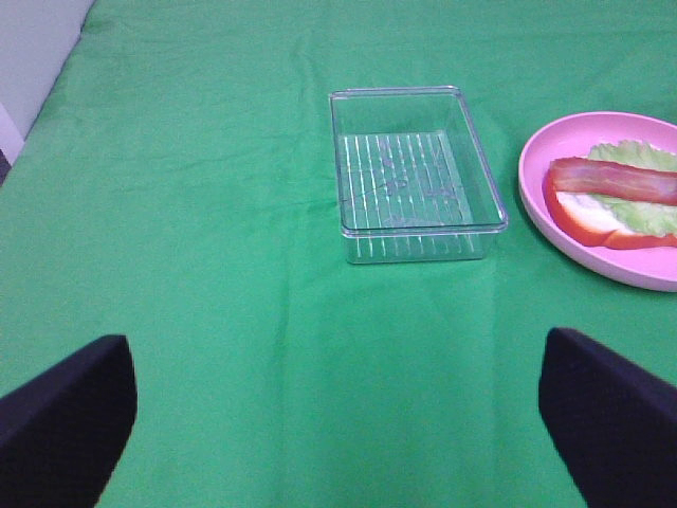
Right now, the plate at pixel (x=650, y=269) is 40.7 centimeters from the gripper tips.
